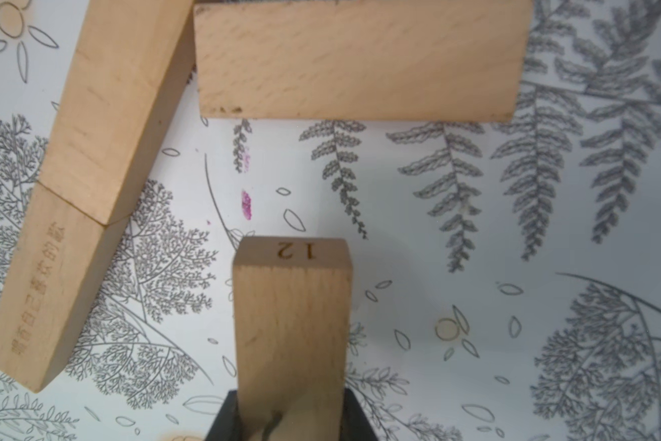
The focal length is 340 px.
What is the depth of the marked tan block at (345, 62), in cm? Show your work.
Physical size ≈ 7.5 cm
Edges: (198, 68), (523, 56)
Apparent size = sqrt((523 - 198)^2 + (68 - 56)^2) = 325 px
Depth = focal length * physical size / apparent size = 340 * 7.5 / 325 = 7.8 cm
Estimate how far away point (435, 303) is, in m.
0.107
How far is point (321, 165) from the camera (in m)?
0.101
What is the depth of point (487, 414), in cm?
11.4
